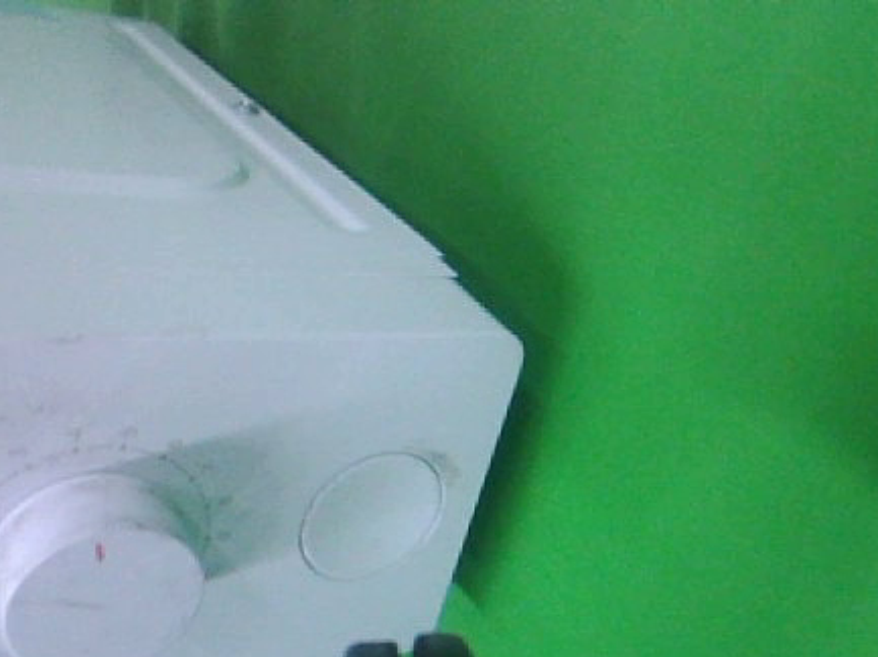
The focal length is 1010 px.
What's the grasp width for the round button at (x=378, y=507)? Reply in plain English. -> I'd say 3.5 centimetres.
